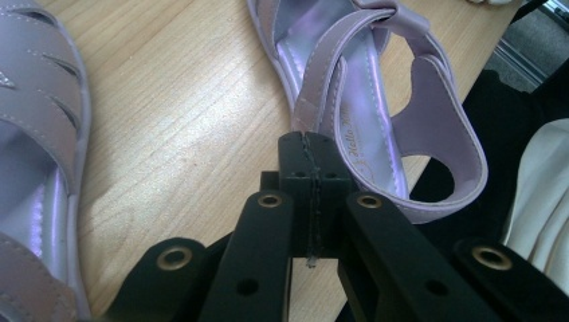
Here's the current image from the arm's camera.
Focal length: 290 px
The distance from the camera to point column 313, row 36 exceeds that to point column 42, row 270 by 3.2 inches.
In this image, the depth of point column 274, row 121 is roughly 5.9 inches.
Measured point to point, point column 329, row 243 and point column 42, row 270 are 2.9 inches apart.
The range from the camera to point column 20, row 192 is 4.0 inches.
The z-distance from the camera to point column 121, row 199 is 4.9 inches.
